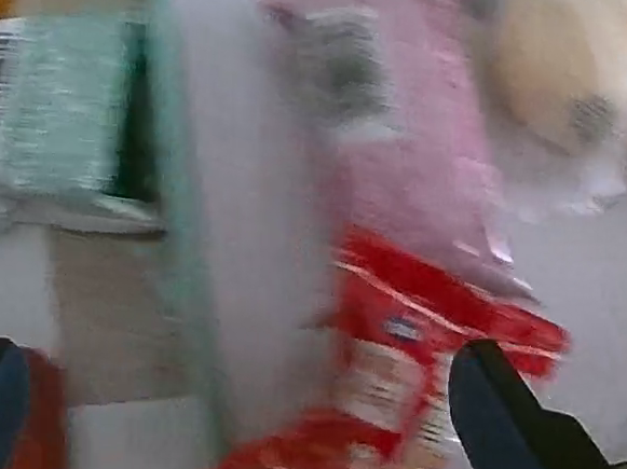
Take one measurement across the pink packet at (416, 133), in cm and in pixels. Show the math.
Physical size ~ 4.4 cm
Edges: (322, 156), (482, 118)
Size in pixels = sqrt((482 - 322)**2 + (156 - 118)**2) = 164 px
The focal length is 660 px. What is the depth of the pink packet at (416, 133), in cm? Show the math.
Depth = focal length * physical size / size in pixels = 660 * 4.4 / 164 = 17.7 cm
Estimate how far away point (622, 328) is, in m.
0.182
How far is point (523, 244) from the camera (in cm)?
19.2
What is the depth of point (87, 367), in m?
0.194
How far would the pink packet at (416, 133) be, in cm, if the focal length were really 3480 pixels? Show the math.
Depth = focal length * physical size / size in pixels = 3480 * 4.4 / 164 = 93.4 cm
